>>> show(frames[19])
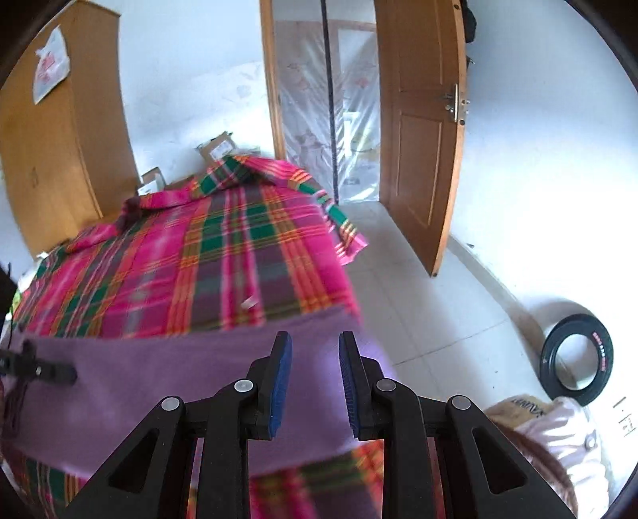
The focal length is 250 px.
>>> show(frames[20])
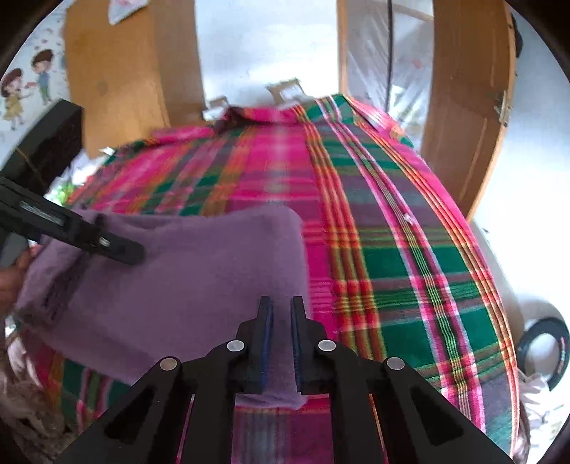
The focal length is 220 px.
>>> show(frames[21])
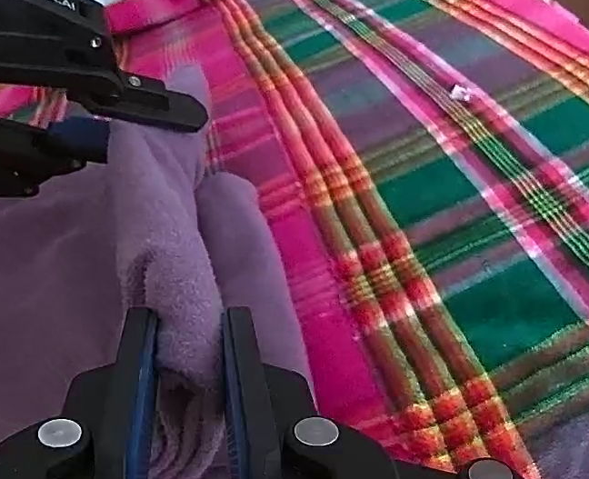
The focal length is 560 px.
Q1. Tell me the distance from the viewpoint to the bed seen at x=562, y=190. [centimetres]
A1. 21 centimetres

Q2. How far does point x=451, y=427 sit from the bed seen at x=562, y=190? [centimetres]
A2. 11 centimetres

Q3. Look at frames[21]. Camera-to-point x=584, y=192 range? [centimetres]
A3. 20 centimetres

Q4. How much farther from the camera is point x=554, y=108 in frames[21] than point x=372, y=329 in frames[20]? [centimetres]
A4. 11 centimetres

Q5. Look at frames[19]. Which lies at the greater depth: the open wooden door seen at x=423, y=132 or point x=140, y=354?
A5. The open wooden door seen at x=423, y=132

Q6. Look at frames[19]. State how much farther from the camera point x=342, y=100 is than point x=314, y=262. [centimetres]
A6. 121 centimetres

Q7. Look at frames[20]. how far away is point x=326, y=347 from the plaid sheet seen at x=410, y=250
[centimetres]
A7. 15 centimetres

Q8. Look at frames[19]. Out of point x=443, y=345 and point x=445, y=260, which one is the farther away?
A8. Point x=445, y=260

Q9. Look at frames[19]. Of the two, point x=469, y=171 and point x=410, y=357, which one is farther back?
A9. Point x=469, y=171

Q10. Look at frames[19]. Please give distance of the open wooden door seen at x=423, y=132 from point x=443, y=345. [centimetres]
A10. 106 centimetres

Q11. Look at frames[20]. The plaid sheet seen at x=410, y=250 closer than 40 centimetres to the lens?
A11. Yes

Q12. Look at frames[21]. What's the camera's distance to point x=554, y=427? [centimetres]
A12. 14 centimetres

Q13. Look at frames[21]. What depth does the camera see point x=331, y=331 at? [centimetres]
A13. 20 centimetres

